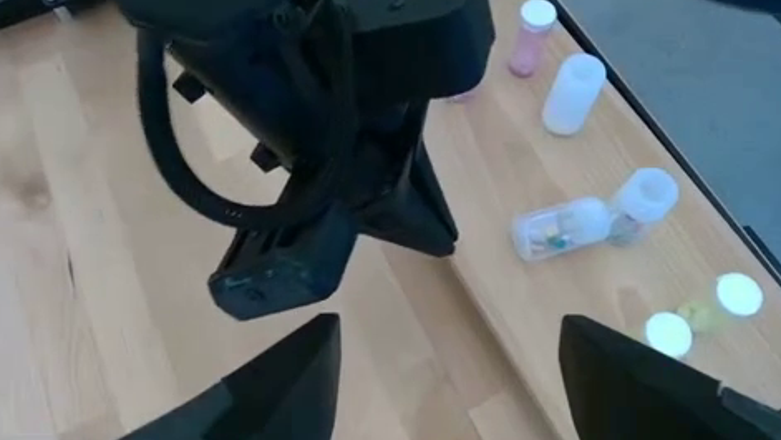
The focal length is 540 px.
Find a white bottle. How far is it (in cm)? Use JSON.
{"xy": [572, 92], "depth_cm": 38.7}
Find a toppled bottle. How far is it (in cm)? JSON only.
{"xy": [572, 226], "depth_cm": 37.8}
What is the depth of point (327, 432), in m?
0.098
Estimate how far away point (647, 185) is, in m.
0.349
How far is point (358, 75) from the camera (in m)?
0.197
